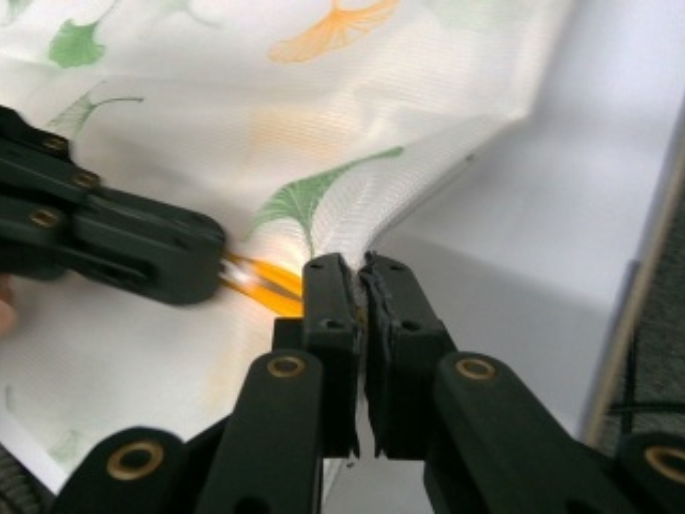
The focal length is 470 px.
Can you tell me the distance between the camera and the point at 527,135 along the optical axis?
6.00 inches

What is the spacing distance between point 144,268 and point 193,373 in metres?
0.042

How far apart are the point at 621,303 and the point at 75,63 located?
0.929ft

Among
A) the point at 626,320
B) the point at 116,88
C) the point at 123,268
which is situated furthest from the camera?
the point at 116,88

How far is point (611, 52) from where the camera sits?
15.1 cm

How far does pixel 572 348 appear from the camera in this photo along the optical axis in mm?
131

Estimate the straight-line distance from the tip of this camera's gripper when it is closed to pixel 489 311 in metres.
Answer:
0.051

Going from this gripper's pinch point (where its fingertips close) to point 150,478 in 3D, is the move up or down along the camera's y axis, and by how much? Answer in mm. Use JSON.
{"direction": "down", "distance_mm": 18}

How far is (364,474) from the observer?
0.433 ft

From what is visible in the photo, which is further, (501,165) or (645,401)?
(645,401)

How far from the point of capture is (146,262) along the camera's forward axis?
0.150 m

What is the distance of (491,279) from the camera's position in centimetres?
14.2

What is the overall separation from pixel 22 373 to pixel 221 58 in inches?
6.53

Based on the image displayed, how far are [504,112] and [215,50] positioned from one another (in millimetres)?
137

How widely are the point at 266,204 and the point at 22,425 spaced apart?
0.138 metres

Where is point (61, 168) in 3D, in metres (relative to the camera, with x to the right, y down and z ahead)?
(-0.095, -0.030, 0.149)

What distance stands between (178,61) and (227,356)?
15.0cm

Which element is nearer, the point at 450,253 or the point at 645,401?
the point at 450,253

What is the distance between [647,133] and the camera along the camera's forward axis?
0.463ft

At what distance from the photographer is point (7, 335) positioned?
7.86 inches

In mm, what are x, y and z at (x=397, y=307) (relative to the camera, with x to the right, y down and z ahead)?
(10, 9, 84)

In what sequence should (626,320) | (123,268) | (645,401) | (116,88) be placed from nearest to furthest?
(626,320)
(123,268)
(116,88)
(645,401)

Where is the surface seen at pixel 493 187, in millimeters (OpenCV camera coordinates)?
(47, -22, 151)

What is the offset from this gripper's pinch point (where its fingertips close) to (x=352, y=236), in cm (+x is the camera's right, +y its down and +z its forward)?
(0.3, -1.2, 1.8)

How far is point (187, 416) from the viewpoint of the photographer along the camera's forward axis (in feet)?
0.521

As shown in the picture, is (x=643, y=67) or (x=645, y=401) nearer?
(x=643, y=67)

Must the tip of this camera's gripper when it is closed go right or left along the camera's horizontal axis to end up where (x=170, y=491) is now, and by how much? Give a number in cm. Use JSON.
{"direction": "left", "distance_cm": 1.8}
